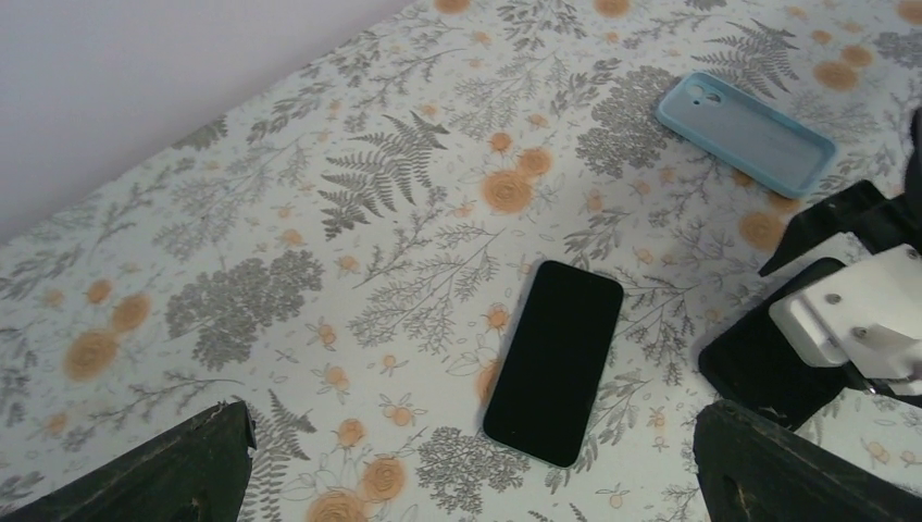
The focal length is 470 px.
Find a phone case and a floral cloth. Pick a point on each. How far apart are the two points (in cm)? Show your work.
Phone case: at (749, 133), depth ≈ 43.9 cm
Floral cloth: at (272, 273), depth ≈ 39.3 cm
Gap across the image ≈ 44.9 cm
Depth gap = 43.9 - 39.3 = 4.6 cm
Straight-line distance = √(gap across the image² + depth gap²) = √(44.9² + 4.6²) = 45.1 cm
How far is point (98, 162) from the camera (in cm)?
43.1
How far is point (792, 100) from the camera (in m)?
0.46
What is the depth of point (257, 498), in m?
0.32
